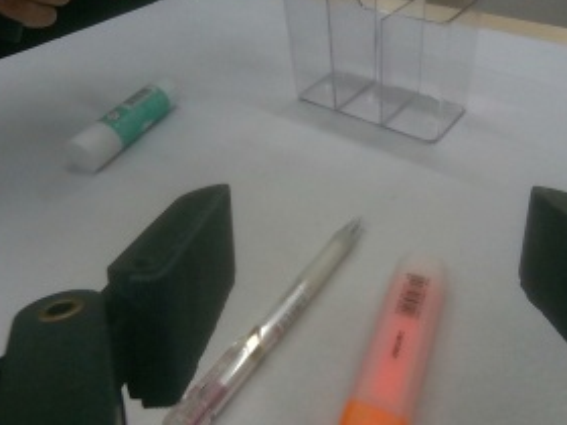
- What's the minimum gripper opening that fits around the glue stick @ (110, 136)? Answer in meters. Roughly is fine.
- 0.03 m.
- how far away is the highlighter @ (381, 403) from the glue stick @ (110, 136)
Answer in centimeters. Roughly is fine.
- 25 cm.
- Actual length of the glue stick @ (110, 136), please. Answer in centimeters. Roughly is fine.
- 10 cm.
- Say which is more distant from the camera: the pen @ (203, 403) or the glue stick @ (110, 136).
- The glue stick.
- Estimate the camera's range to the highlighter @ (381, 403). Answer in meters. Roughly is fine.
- 0.16 m.
